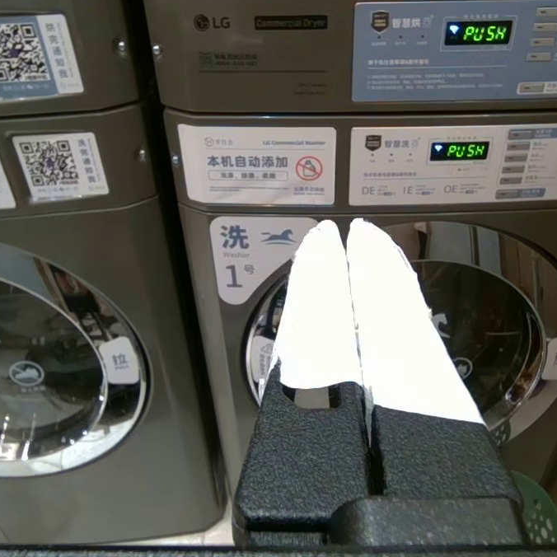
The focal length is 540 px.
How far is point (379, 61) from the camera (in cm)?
55.9
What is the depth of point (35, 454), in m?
0.955
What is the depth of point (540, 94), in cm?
58.3
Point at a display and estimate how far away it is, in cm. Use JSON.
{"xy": [465, 32], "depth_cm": 54.2}
